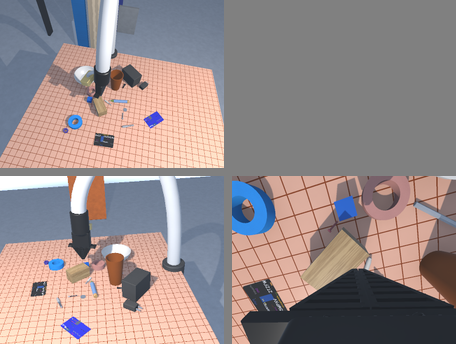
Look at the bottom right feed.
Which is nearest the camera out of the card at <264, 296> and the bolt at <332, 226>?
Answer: The bolt
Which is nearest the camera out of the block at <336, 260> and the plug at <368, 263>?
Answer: The block
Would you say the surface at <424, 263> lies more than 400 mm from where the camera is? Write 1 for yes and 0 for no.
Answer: 0
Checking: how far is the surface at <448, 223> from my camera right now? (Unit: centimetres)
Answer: Approx. 16.3 cm
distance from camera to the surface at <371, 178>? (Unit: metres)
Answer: Approx. 0.137 m
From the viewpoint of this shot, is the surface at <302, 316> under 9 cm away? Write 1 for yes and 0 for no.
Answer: 1
